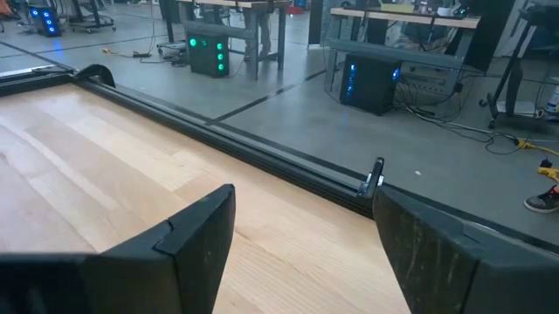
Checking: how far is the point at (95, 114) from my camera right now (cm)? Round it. The depth is 50 centimeters.
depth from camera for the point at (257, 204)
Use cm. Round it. Somewhere near 30 centimeters.
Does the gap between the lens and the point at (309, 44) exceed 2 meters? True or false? True.
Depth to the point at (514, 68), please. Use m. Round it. It's roughly 2.45 meters from the lens.
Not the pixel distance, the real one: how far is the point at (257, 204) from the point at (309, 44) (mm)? Roughly 4642 millimeters in a straight line.
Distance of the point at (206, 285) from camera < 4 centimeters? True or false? False.
